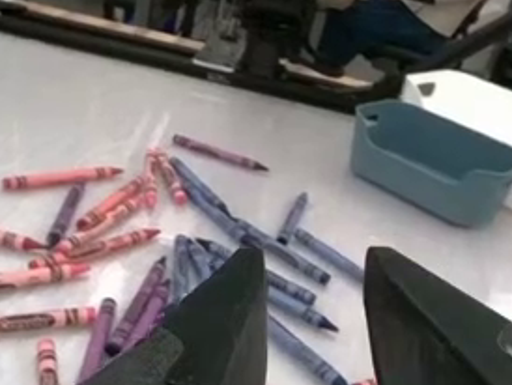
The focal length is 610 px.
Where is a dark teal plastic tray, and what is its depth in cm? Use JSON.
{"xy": [451, 150], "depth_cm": 61.8}
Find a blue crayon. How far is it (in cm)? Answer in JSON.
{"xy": [294, 346], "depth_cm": 33.8}
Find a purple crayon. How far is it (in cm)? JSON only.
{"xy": [156, 271], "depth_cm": 36.7}
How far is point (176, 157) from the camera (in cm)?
50.1
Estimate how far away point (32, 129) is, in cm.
50.0
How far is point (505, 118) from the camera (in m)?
0.670
